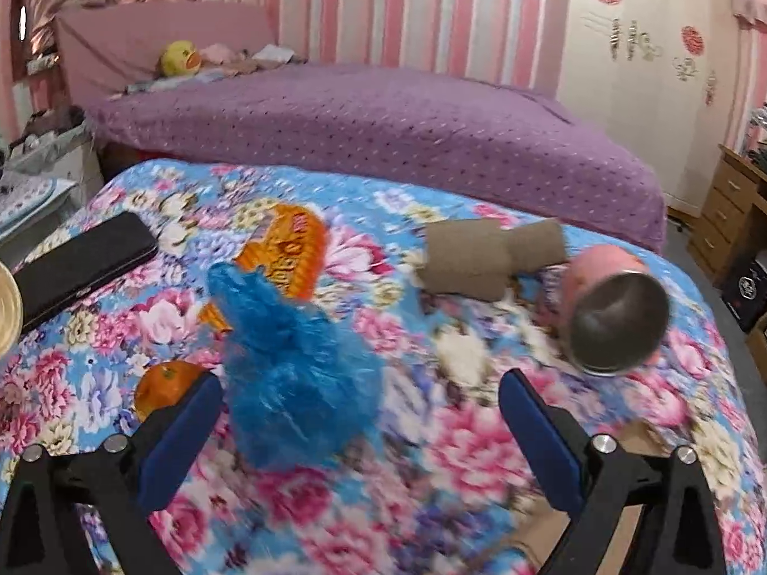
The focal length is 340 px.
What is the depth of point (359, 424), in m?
0.134
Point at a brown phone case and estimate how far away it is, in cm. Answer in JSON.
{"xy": [551, 535], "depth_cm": 10.3}
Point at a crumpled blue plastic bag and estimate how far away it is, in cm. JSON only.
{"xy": [296, 368], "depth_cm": 13.4}
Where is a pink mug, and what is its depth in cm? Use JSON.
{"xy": [613, 318], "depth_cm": 19.3}
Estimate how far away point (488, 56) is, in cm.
212.1
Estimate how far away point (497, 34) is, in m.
1.995
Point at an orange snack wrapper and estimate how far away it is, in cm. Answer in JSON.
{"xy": [285, 252], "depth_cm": 25.3}
